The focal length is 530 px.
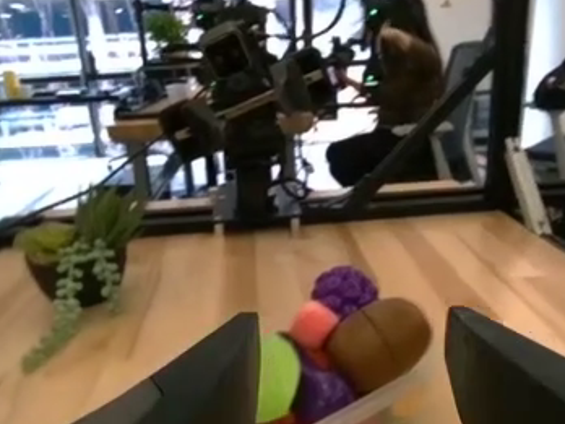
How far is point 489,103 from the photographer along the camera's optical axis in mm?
759

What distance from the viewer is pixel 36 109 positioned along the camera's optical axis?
166.55 inches

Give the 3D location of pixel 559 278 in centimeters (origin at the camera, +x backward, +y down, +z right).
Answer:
(-54.8, 7.1, 29.7)

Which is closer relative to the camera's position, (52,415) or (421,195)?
(52,415)

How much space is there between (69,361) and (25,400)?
53 mm

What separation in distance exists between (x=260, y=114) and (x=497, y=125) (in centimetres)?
37.0

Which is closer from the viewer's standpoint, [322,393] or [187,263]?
[322,393]

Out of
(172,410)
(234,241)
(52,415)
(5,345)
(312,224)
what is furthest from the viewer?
(312,224)

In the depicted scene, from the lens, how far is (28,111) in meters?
4.229

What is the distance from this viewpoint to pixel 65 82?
14.593 feet

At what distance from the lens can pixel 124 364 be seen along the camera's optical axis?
44.4 cm

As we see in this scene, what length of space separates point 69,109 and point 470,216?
13.427 feet

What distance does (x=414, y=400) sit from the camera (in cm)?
31.4

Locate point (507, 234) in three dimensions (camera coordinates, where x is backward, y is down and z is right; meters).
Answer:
(-0.680, 0.030, 0.296)

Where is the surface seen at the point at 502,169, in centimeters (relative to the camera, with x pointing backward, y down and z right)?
(-76.1, -6.1, 32.2)

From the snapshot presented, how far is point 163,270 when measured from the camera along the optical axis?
0.638m

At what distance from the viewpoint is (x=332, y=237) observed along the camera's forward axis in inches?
27.91

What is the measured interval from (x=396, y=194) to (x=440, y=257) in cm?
21.5

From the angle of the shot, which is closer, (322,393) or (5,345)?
(322,393)

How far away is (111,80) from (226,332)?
4719mm

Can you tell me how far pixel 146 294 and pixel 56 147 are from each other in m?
4.150

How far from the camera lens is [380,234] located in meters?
0.711

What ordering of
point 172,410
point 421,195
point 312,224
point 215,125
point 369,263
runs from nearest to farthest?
point 172,410 < point 215,125 < point 369,263 < point 312,224 < point 421,195
